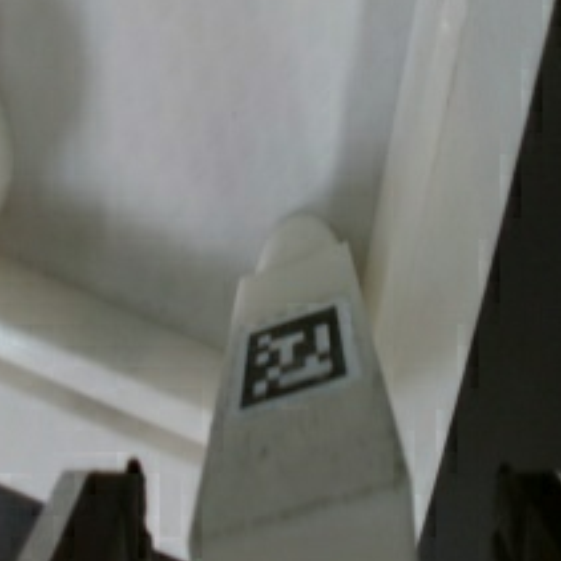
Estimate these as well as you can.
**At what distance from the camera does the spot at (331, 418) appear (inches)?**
2.7 inches

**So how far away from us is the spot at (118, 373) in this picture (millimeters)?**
125 millimeters

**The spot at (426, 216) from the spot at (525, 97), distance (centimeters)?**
2.9 centimeters

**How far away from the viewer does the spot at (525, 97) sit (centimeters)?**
10.6 centimeters

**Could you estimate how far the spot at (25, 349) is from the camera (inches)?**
4.9 inches

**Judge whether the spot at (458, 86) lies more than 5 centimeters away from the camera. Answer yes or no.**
yes

